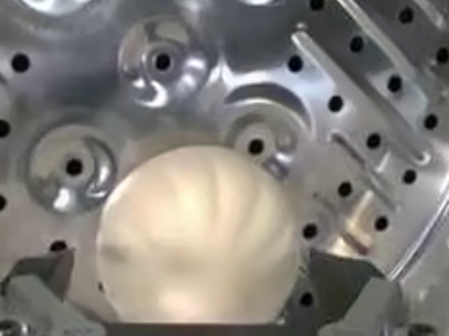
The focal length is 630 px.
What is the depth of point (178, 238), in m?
0.215
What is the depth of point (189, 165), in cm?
22.2
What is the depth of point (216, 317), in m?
0.230
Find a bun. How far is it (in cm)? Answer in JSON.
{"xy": [193, 238], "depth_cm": 21.5}
